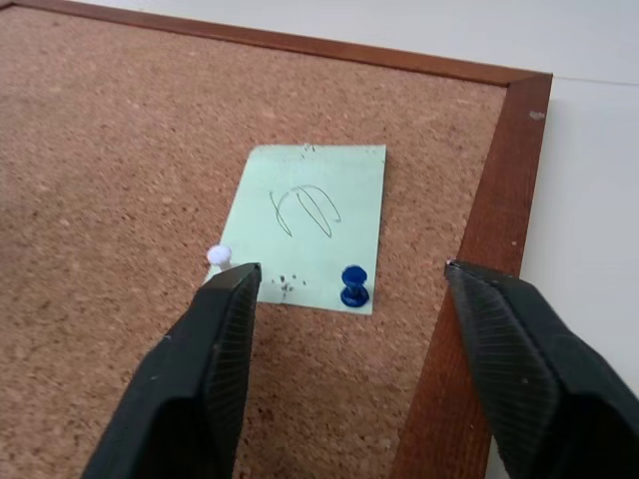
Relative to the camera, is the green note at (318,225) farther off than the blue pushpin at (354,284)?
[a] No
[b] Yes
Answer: b
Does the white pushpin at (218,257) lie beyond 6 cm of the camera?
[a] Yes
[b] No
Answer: a
